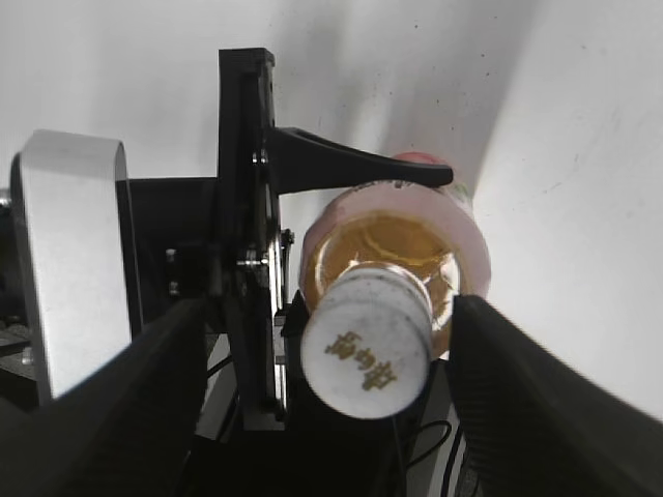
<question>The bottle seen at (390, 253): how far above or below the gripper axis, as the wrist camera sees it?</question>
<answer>0.8 centimetres up</answer>
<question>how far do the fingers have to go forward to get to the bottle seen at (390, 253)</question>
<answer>approx. 2.6 centimetres</answer>
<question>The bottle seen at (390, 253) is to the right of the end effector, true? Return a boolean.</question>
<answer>true</answer>
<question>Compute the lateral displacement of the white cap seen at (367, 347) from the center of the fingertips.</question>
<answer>0.8 centimetres to the right</answer>
